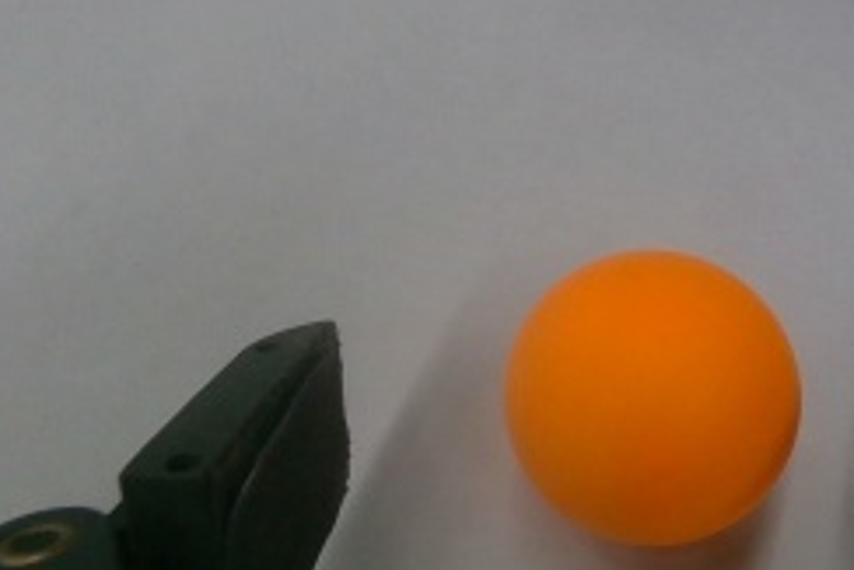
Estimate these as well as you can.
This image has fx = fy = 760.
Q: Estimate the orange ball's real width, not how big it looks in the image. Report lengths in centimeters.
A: 3.8 centimeters
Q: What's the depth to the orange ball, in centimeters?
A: 9.0 centimeters
